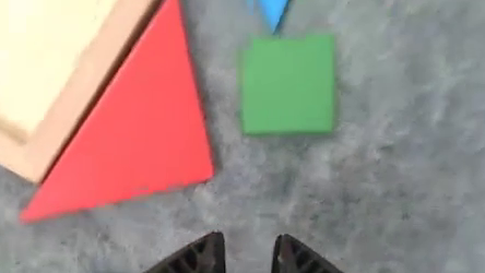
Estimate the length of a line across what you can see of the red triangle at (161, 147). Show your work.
Actual span: about 4.7 cm
Endpoints: (96, 104), (206, 178)
Apparent span = sqrt((206 - 96)^2 + (178 - 104)^2) = 133 px
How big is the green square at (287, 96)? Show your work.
Actual span: about 3.6 cm
Endpoints: (286, 39), (288, 133)
Apparent span = sqrt((288 - 286)^2 + (133 - 39)^2) = 94 px
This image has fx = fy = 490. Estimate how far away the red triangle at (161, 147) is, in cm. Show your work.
Depth = focal length * actual span / apparent span = 490 * 4.7 / 133 = 17.3 cm
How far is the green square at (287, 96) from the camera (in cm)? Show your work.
Depth = focal length * actual span / apparent span = 490 * 3.6 / 94 = 18.8 cm
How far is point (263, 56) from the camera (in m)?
0.187
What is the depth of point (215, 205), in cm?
19.3
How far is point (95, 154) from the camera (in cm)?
17.3
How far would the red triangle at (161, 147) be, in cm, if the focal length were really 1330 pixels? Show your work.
Depth = focal length * actual span / apparent span = 1330 * 4.7 / 133 = 47.0 cm
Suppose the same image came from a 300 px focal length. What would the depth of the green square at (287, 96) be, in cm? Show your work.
Depth = focal length * actual span / apparent span = 300 * 3.6 / 94 = 11.5 cm
